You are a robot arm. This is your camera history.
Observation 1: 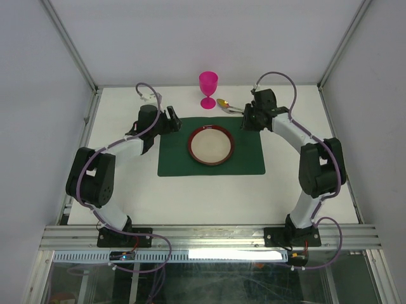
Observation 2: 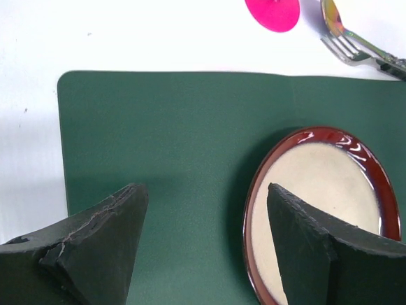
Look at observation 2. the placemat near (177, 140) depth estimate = 24 cm.
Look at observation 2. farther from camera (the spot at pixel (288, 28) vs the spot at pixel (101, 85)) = The spot at pixel (288, 28).
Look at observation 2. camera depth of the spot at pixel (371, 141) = 33 cm.
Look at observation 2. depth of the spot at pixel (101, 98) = 22 cm.
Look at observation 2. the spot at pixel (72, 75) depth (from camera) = 21 cm.
